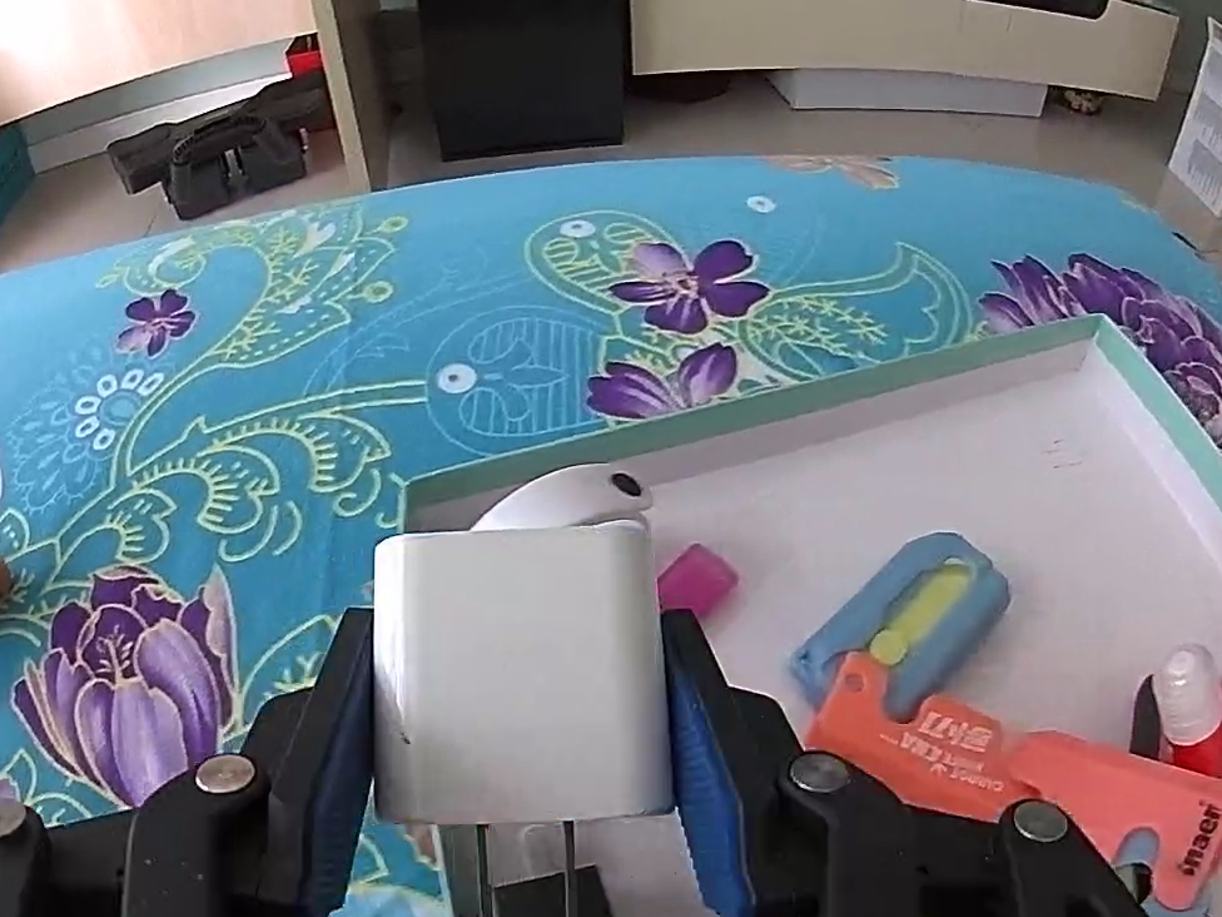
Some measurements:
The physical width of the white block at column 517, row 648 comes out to 3.9 cm.
